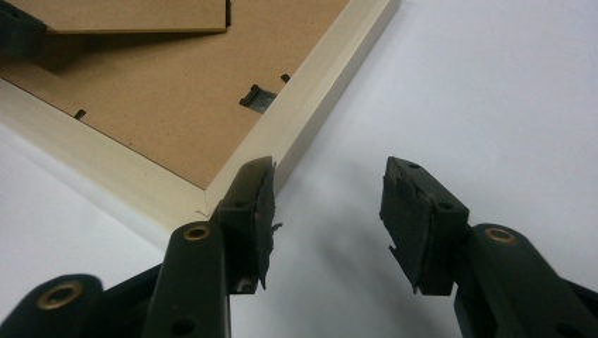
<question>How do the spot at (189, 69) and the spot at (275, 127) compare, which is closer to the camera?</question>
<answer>The spot at (275, 127).</answer>
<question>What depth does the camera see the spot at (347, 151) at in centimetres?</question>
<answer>Roughly 15.9 cm.</answer>
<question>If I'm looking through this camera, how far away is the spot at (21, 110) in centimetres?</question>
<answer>Roughly 16.6 cm.</answer>
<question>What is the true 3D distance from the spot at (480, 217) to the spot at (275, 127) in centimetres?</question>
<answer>Roughly 9.9 cm.</answer>
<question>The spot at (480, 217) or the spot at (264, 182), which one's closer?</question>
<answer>The spot at (264, 182).</answer>
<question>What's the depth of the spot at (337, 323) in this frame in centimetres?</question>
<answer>Roughly 12.1 cm.</answer>
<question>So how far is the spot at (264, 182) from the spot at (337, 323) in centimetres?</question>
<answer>Roughly 7.2 cm.</answer>
